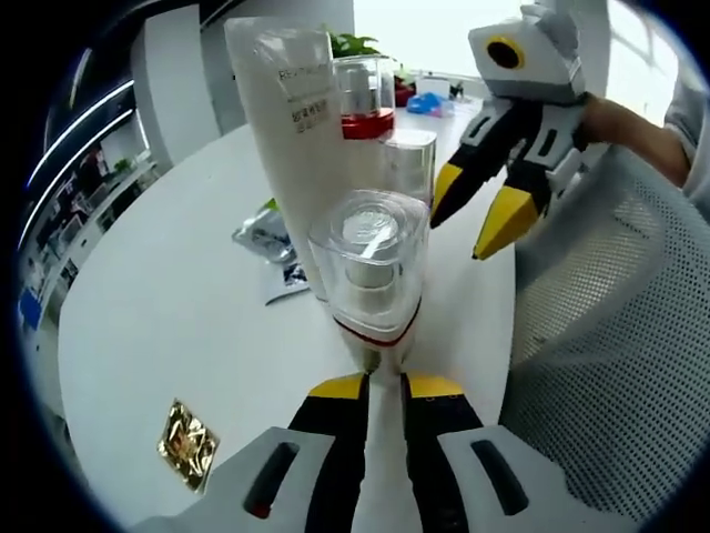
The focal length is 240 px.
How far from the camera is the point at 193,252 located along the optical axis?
243mm

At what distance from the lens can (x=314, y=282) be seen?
0.137 metres

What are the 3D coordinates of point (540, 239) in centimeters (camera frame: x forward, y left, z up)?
(19.7, -16.7, 3.5)

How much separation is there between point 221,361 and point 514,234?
9.16 inches

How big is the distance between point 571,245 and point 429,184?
0.158 meters

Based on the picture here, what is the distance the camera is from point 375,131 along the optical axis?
0.109 m

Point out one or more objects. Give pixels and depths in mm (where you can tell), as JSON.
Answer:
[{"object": "gold foil packet", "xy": [185, 441]}, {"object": "clear-capped pump bottle", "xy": [374, 278]}, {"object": "white round table", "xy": [155, 289]}, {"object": "tall white tube", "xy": [291, 133], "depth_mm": 68}]

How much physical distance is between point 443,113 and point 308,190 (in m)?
0.711

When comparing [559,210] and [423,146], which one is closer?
[423,146]

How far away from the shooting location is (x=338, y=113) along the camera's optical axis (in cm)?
8.8

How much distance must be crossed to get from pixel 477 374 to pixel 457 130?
57.7 cm

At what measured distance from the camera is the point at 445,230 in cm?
23.8

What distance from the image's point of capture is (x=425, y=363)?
15.1 centimetres

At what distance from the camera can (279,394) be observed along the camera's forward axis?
139 mm

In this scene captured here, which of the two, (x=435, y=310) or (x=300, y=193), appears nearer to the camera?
(x=300, y=193)

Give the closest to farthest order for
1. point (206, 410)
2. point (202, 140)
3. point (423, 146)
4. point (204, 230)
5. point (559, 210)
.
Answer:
1. point (423, 146)
2. point (206, 410)
3. point (559, 210)
4. point (204, 230)
5. point (202, 140)

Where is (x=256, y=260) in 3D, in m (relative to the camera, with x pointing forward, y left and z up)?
(0.224, 0.127, 0.014)

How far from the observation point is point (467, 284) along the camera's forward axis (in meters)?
0.192
